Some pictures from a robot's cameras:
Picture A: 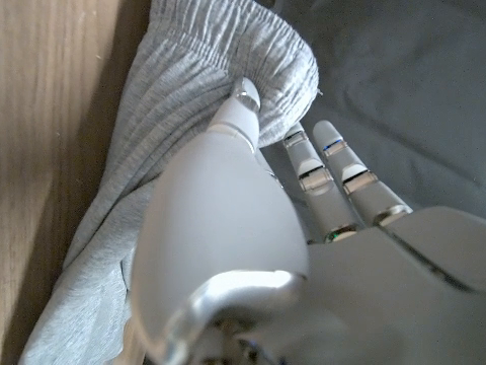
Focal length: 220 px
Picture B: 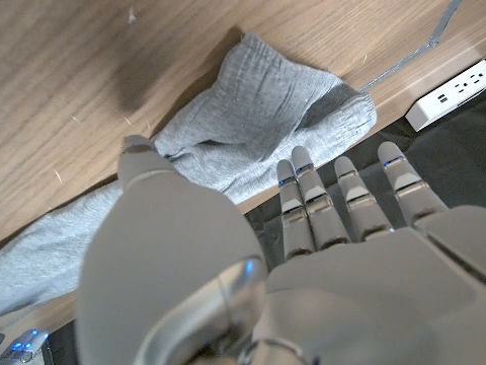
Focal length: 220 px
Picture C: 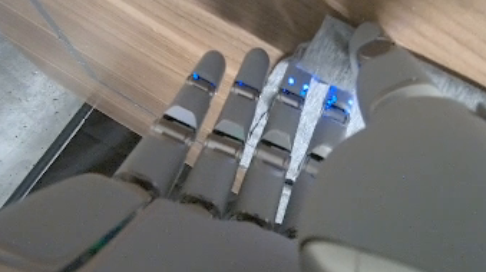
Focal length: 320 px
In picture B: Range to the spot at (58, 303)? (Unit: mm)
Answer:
Somewhere near 491 mm.
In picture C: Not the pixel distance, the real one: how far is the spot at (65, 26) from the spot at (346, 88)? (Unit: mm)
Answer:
Looks like 264 mm.
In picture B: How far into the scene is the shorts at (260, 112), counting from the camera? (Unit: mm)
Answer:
About 141 mm from the camera.
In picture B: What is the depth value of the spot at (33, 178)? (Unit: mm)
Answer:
Around 174 mm.
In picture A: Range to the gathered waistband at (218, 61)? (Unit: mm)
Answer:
136 mm.
